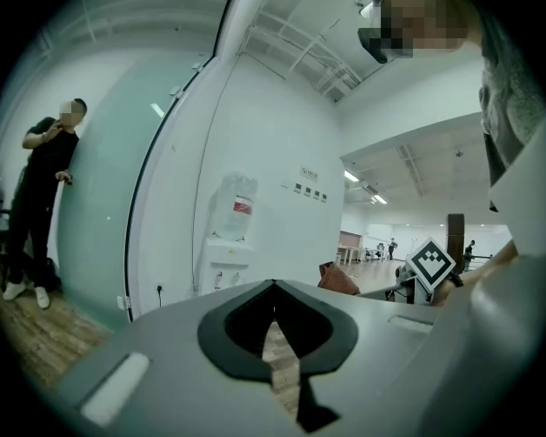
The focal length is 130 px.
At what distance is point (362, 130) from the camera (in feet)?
4.34

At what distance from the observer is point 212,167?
93.9 centimetres

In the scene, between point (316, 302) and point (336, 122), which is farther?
point (336, 122)

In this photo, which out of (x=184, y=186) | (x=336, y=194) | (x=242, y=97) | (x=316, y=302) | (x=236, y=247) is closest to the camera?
(x=316, y=302)

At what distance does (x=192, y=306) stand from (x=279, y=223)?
114.6 cm

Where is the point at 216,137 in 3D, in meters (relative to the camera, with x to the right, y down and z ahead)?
(-0.465, -0.675, 0.940)

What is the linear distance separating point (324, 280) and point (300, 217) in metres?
1.12

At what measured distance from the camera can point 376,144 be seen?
3.859 ft

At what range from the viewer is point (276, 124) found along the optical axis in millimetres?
1176

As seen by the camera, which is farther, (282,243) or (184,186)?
(282,243)

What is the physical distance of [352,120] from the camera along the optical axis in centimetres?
146.6

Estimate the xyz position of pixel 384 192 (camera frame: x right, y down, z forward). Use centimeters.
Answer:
(436.1, -99.8, 418.3)

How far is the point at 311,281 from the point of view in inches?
54.60

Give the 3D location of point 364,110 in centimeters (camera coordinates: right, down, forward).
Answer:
(126.0, -148.8, 127.3)

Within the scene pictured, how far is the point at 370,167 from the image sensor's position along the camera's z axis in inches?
124.28

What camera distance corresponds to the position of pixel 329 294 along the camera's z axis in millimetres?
77

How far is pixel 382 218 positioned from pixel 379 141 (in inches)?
196.89

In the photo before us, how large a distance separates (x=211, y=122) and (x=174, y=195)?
0.69m

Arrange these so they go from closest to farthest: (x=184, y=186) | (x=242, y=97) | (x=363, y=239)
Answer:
(x=184, y=186) → (x=242, y=97) → (x=363, y=239)

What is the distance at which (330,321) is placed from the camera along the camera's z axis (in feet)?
0.17

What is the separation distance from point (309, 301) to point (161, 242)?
3.643 feet

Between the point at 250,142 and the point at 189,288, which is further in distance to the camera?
the point at 250,142

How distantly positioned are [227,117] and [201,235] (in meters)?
1.04
